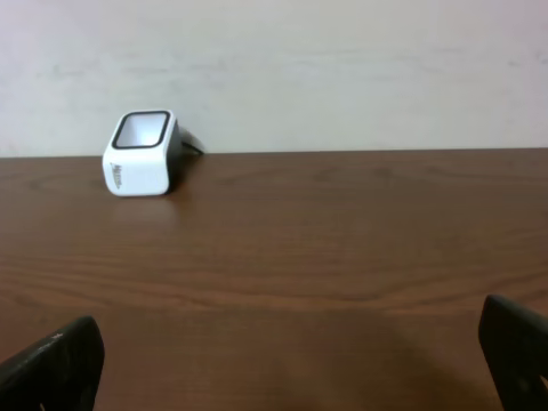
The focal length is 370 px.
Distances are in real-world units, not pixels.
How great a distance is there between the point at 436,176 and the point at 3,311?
1.711 ft

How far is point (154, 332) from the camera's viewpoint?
1.016ft

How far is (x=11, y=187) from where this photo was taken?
0.553 metres

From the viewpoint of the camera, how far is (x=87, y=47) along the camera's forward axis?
548mm

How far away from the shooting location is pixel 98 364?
91 mm

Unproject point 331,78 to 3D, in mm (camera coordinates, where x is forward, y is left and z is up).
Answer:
(528, -83, 183)

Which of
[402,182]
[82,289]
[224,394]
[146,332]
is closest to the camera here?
[224,394]

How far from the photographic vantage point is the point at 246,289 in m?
0.347

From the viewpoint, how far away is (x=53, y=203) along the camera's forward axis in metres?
0.505

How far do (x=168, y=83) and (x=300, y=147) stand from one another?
0.737ft

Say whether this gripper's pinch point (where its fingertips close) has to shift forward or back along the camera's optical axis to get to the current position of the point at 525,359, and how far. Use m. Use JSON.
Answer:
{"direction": "back", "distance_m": 0.022}

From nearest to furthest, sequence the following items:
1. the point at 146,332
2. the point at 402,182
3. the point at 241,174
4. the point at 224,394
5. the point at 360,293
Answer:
the point at 224,394, the point at 146,332, the point at 360,293, the point at 402,182, the point at 241,174

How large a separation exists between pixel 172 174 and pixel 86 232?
13.6cm

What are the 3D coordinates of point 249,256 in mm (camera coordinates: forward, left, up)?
(387, 25, -53)

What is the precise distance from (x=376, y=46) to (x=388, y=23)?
31 mm

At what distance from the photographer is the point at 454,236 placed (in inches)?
15.55

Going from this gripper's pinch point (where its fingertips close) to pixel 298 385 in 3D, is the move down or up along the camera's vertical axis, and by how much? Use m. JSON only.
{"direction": "down", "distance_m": 0.094}

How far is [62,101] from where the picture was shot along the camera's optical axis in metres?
0.598

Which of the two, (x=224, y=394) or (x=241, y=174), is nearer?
(x=224, y=394)

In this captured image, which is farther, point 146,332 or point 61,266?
point 61,266

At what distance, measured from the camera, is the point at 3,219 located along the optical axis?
47.4cm

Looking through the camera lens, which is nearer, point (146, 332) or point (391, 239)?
point (146, 332)

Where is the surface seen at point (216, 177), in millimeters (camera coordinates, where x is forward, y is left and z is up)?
(542, 84, 41)

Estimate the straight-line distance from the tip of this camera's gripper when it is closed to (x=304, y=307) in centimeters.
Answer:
23.7

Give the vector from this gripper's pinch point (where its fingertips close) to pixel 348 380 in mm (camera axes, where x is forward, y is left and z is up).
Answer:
(168, -52, -91)

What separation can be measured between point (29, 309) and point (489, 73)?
0.613 meters

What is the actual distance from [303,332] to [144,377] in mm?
125
